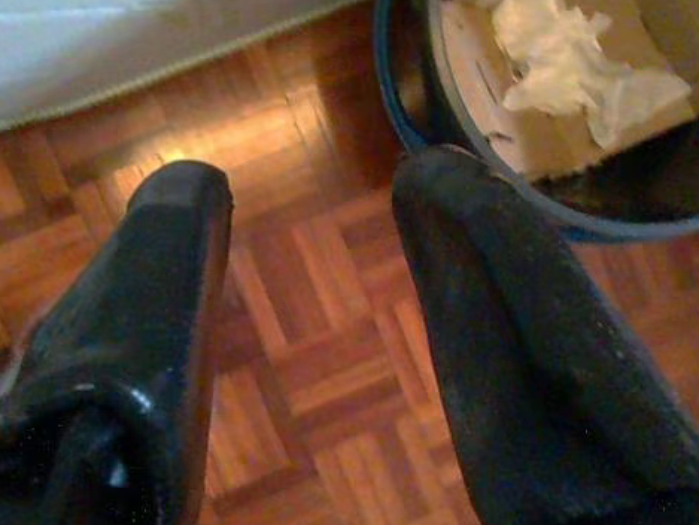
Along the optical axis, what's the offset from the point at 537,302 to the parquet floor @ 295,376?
62.2 centimetres
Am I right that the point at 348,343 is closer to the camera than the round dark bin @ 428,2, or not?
No
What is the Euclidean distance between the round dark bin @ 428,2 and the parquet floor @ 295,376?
44.4 centimetres
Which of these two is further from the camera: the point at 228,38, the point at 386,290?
The point at 386,290
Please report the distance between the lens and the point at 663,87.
50.0 centimetres
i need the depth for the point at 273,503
70.4 centimetres
